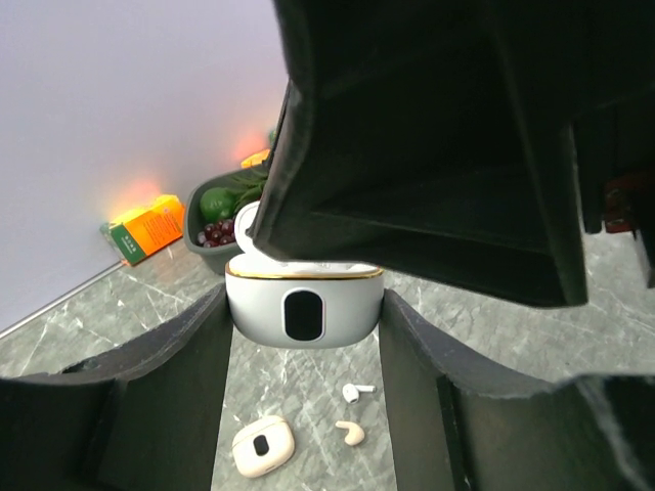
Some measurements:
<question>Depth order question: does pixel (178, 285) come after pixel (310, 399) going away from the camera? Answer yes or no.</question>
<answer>yes</answer>
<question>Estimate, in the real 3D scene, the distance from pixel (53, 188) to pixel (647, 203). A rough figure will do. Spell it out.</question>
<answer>seventy-three centimetres</answer>
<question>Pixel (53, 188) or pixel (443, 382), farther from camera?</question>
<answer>pixel (53, 188)</answer>
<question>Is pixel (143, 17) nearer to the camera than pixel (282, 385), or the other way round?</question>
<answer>pixel (282, 385)</answer>
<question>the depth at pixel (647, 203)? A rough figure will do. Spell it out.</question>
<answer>six centimetres</answer>
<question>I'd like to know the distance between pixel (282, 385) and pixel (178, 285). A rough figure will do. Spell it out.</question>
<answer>twenty-seven centimetres</answer>
